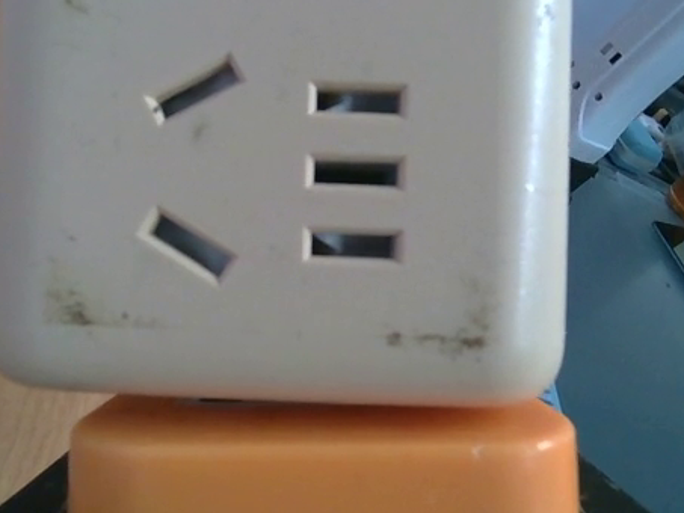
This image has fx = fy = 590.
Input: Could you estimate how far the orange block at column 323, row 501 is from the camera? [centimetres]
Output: about 5.7 cm
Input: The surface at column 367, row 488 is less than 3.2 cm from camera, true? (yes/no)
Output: no
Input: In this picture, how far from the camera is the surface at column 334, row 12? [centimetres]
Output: about 5.3 cm
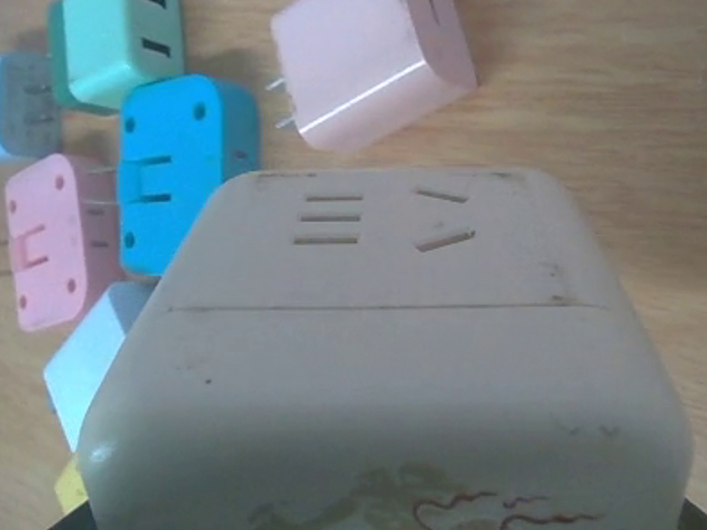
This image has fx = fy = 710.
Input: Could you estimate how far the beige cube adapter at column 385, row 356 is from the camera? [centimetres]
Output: about 6.7 cm
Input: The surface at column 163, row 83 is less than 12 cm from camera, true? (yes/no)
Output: no
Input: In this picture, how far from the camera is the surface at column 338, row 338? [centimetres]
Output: about 7.0 cm
